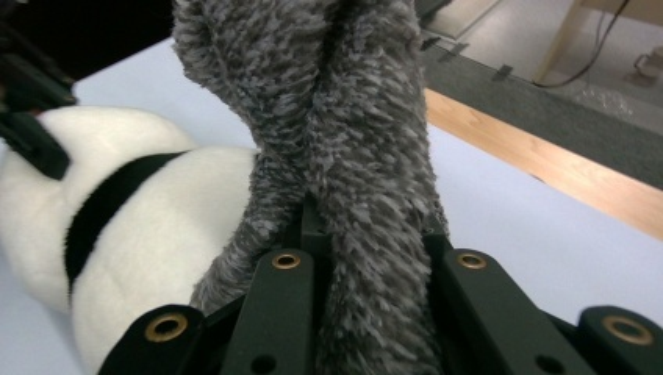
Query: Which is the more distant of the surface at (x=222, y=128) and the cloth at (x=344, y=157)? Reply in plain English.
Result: In this photo, of the surface at (x=222, y=128) and the cloth at (x=344, y=157), the more distant one is the surface at (x=222, y=128).
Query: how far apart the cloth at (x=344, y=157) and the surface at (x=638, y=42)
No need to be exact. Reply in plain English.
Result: The actual distance between the cloth at (x=344, y=157) and the surface at (x=638, y=42) is close to 213 centimeters.
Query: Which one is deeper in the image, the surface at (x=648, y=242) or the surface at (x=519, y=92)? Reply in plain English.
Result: In terms of distance to the camera, between the surface at (x=519, y=92) and the surface at (x=648, y=242) the larger belongs to the surface at (x=519, y=92).
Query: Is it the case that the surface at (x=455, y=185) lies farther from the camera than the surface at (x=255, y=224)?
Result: yes
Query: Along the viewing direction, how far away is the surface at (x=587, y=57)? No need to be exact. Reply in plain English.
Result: The depth at the surface at (x=587, y=57) is 151 centimeters.
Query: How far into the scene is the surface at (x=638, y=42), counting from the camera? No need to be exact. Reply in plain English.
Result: The estimated depth of the surface at (x=638, y=42) from the camera is 155 centimeters.
